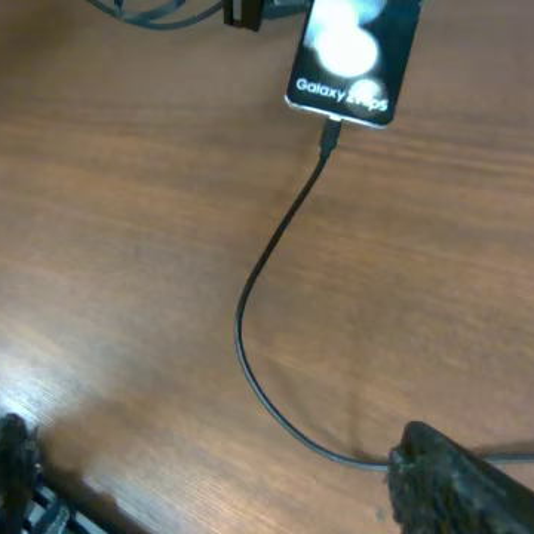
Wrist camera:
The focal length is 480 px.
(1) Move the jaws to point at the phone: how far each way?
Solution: right 8.6 cm / up 7.1 cm
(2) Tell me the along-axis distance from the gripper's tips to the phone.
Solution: 26.2 cm
